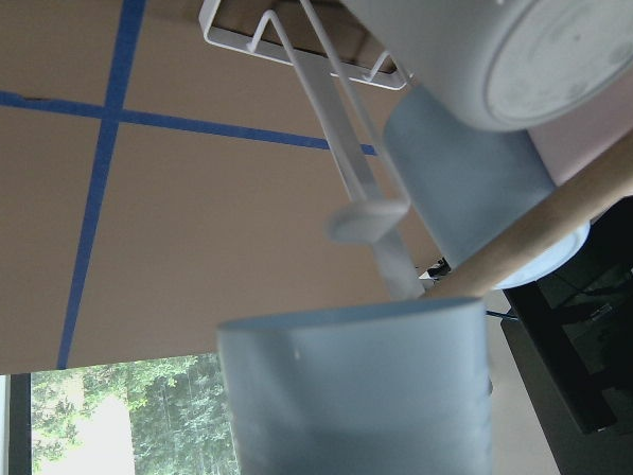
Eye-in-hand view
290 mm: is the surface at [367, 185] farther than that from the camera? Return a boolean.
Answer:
false
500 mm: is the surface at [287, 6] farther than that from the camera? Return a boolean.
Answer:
false
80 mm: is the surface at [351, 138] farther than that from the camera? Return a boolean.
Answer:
true
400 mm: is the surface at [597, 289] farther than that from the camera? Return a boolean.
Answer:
true
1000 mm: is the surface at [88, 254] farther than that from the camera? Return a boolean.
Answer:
false
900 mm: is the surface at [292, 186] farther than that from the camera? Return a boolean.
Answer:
false
